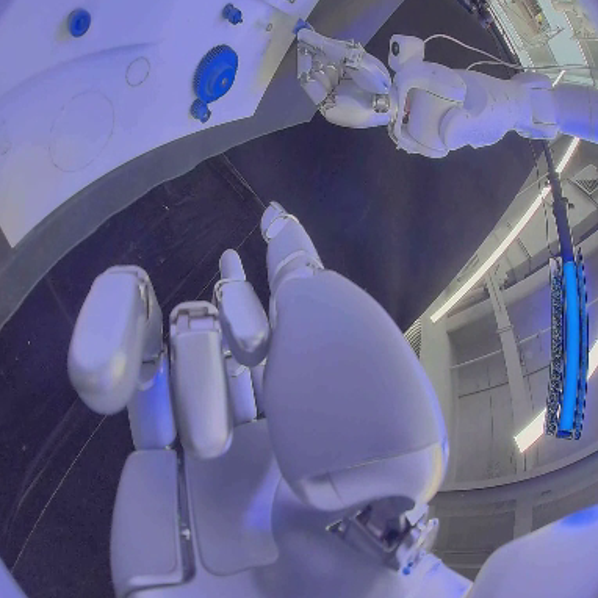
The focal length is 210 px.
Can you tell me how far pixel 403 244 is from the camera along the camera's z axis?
1.052 meters

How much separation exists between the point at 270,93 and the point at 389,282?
3.441ft

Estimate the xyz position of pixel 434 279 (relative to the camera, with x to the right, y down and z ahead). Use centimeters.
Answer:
(81.8, -8.9, 112.5)

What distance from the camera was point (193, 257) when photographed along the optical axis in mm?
735

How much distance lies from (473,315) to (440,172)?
248.4 cm

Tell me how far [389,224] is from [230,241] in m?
0.776

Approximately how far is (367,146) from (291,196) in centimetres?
40.3

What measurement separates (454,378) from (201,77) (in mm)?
3345

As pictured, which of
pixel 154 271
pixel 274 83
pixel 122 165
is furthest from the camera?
pixel 154 271

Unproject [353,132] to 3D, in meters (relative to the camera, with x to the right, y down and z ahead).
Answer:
(0.242, -0.587, 0.803)

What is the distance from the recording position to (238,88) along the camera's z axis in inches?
9.80

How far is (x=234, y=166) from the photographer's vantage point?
883 mm

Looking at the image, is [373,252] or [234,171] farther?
[373,252]

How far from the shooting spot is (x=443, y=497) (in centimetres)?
123.1

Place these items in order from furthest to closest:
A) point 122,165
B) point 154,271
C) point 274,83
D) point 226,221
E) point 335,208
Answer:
point 335,208, point 226,221, point 154,271, point 274,83, point 122,165

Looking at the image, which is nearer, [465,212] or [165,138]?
[165,138]

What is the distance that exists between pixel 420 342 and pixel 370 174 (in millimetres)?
1700

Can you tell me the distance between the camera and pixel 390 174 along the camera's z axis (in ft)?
2.909

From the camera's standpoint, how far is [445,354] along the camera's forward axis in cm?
236.4

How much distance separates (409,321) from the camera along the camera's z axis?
50.42 inches

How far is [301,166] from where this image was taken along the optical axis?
0.896m

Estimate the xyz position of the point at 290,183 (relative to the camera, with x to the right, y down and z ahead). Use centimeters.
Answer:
(-3.9, -43.5, 94.0)

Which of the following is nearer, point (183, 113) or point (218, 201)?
point (183, 113)
